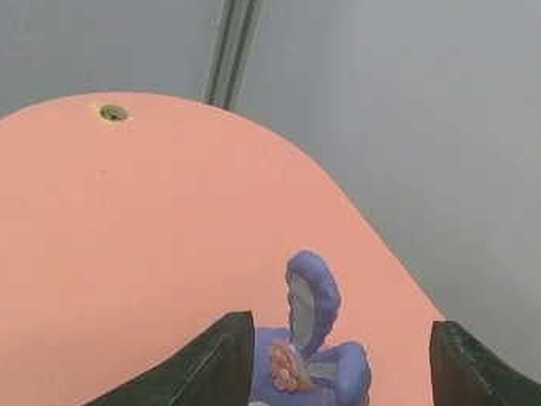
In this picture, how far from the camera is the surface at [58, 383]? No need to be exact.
0.20 metres
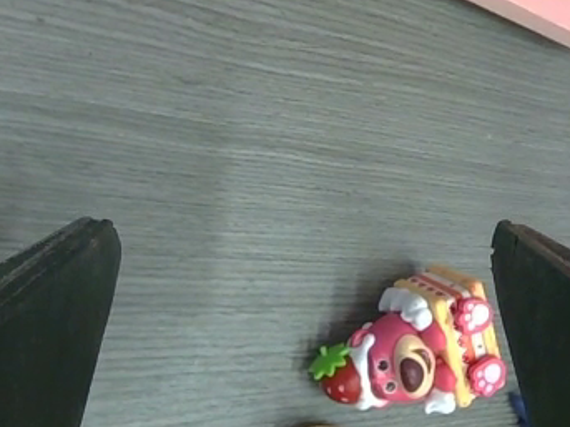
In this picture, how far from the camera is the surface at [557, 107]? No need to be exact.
0.36 metres
